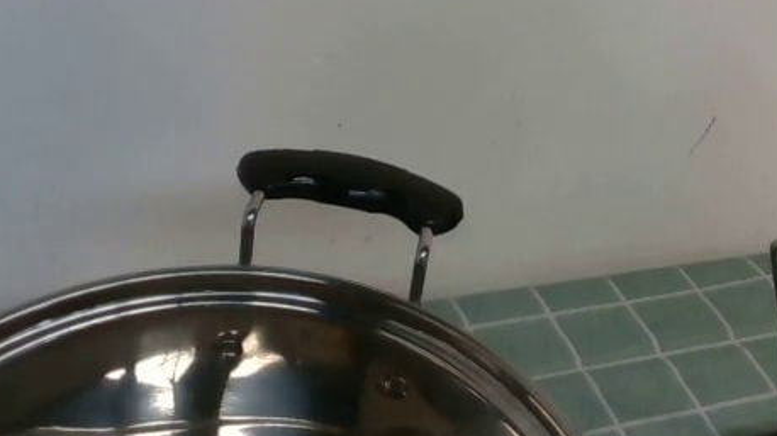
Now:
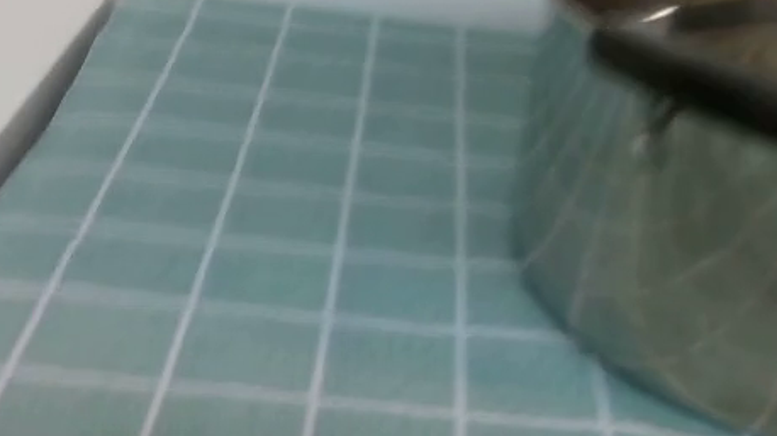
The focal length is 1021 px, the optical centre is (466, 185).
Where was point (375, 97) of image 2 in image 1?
out of view
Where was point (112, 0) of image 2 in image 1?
out of view
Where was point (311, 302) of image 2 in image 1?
out of view
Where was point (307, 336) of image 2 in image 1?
out of view
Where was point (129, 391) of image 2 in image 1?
out of view
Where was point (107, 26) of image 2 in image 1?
out of view
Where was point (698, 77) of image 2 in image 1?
out of view
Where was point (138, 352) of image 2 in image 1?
out of view
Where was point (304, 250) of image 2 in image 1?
out of view
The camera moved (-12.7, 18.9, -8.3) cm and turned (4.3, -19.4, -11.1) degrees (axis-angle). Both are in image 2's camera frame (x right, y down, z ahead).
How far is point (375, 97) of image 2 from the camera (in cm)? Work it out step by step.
Match in image 1: out of view, so can't triangulate
Depth ≈ 53.8 cm
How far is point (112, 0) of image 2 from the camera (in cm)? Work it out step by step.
Match in image 1: out of view, so can't triangulate
Depth ≈ 59.6 cm
